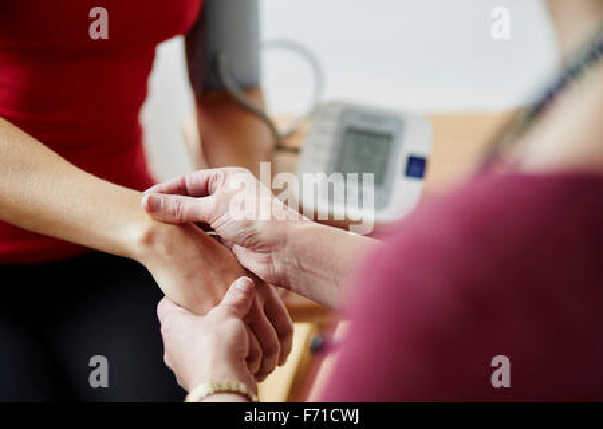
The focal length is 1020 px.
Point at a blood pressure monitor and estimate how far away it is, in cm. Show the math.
Location: (362, 154)
Opposite edges: (300, 158), (426, 162)
Size in pixels = sqrt((426 - 300)^2 + (162 - 158)^2) = 126 px
Physical size ≈ 14.7 cm
Depth = focal length * physical size / size in pixels = 1020 * 14.7 / 126 = 119.0 cm
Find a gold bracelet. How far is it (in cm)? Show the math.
Location: (220, 389)
Opposite edges: (186, 396), (252, 392)
Size in pixels = sqrt((252 - 186)^2 + (396 - 392)^2) = 66 px
Physical size ≈ 5.3 cm
Depth = focal length * physical size / size in pixels = 1020 * 5.3 / 66 = 81.9 cm
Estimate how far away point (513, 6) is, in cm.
139.1
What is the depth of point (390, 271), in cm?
64.3
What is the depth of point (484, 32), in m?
1.436
